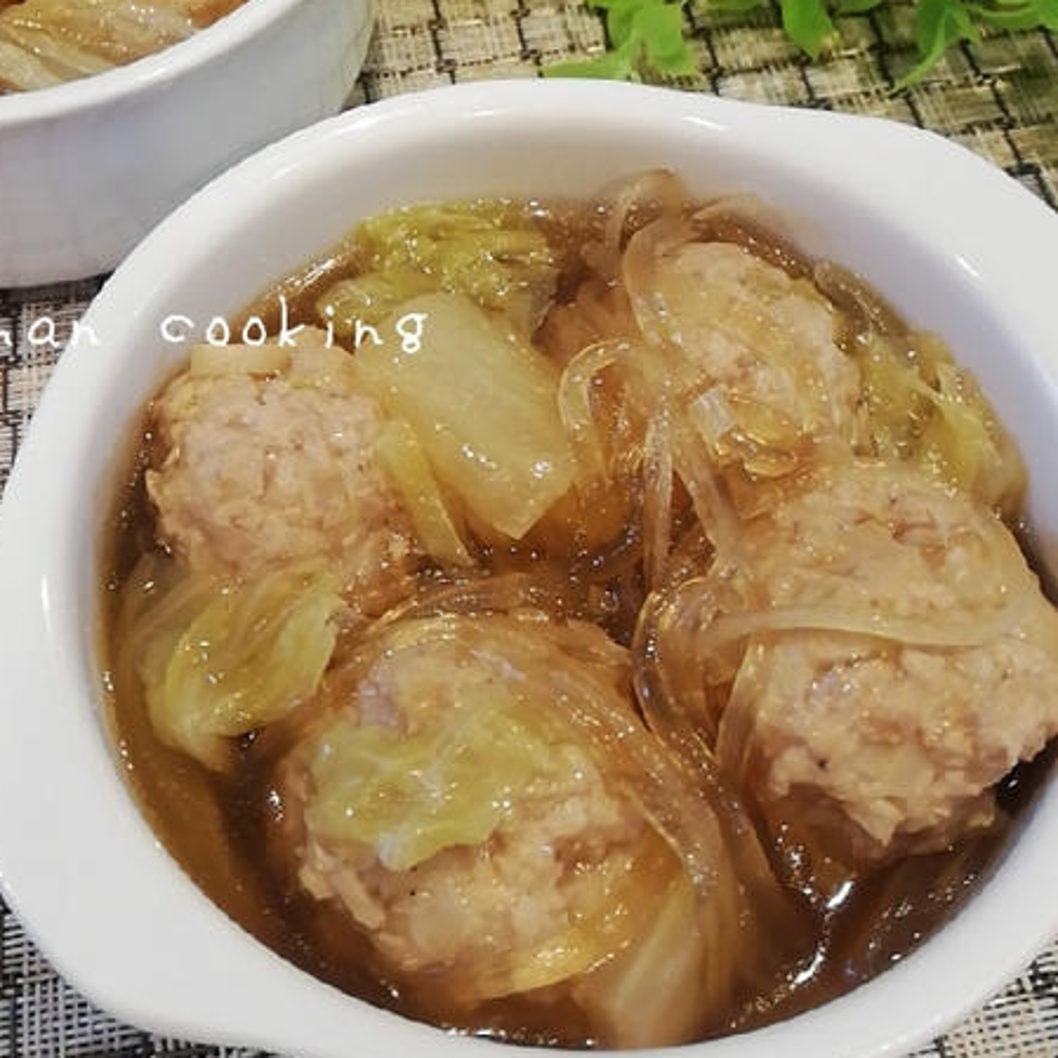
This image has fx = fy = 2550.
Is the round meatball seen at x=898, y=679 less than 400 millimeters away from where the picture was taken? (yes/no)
yes
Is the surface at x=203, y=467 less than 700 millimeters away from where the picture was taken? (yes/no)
yes
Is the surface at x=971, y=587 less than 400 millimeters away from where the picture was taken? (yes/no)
yes
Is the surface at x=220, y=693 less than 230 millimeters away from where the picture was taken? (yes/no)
no
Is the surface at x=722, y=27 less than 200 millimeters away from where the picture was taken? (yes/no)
no
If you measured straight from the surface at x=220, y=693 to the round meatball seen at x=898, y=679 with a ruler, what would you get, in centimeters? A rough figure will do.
8
